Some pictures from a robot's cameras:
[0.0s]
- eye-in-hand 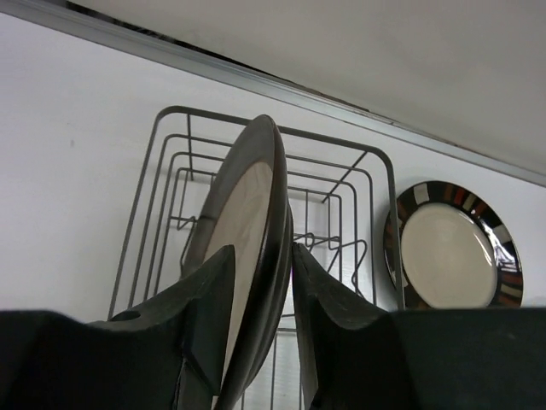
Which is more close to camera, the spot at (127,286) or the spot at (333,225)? The spot at (127,286).
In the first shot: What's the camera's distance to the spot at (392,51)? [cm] About 44.6 centimeters.
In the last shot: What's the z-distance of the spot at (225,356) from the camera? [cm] About 11.9 centimeters.
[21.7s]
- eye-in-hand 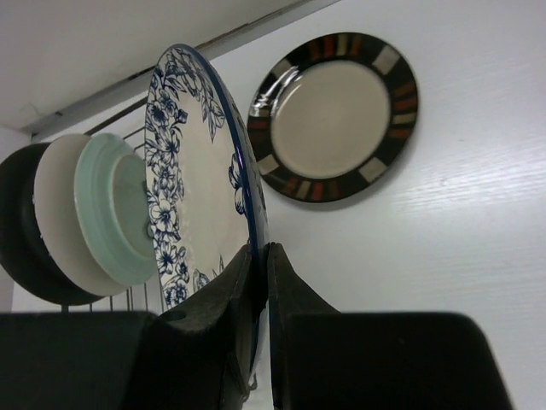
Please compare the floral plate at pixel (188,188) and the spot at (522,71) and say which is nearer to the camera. The floral plate at pixel (188,188).
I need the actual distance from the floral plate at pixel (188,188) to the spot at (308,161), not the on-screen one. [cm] About 22.7 centimeters.
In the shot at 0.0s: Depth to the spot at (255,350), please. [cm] About 12.9 centimeters.
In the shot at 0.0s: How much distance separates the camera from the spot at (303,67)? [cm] About 49.7 centimeters.
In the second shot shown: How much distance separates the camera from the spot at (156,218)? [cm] About 27.6 centimeters.
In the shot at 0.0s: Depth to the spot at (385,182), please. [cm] About 49.7 centimeters.
